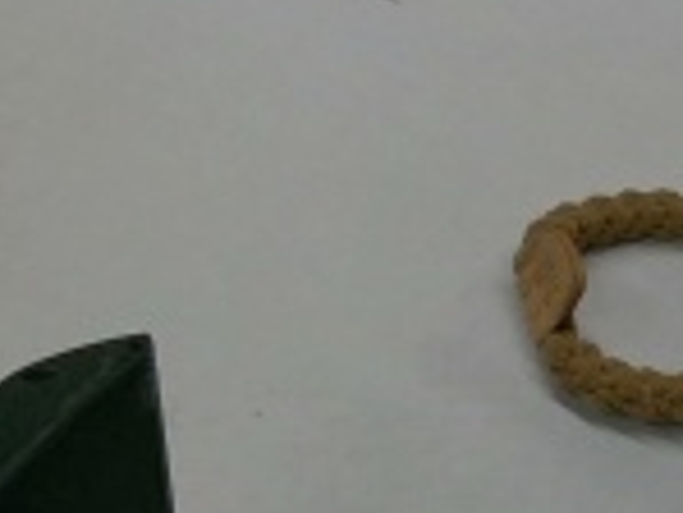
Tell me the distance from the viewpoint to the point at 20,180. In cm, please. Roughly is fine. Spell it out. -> twenty-one centimetres
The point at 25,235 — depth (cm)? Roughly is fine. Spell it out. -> twenty centimetres
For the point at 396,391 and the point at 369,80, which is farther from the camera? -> the point at 369,80
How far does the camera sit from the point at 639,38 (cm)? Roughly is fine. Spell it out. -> twenty-three centimetres
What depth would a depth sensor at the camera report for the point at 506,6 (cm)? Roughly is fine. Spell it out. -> twenty-four centimetres
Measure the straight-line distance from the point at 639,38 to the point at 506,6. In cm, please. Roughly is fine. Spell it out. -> three centimetres
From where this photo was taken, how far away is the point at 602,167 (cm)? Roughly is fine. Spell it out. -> twenty centimetres
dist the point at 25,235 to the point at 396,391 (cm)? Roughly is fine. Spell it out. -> eight centimetres
